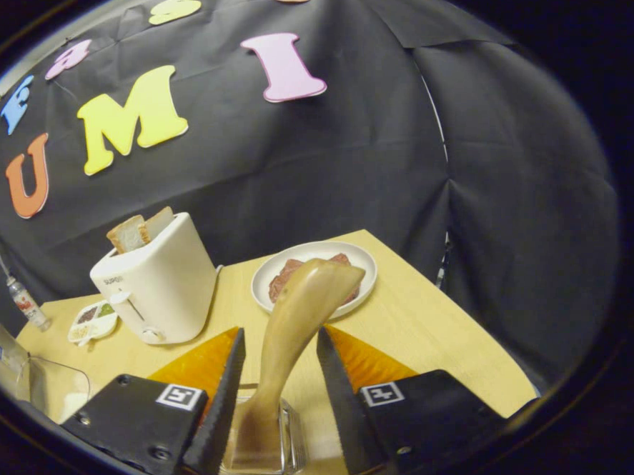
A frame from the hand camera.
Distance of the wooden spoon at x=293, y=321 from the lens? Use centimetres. Its depth is about 10.3 centimetres.
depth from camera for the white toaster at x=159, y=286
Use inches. It's about 8.9 inches away.
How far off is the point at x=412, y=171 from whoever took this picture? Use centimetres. It's 65.9 centimetres away.
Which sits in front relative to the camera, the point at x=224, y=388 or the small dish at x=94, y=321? the point at x=224, y=388
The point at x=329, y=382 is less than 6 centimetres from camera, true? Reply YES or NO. NO.
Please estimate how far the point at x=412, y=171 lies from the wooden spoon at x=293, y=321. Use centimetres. Best guess: 69.8 centimetres.
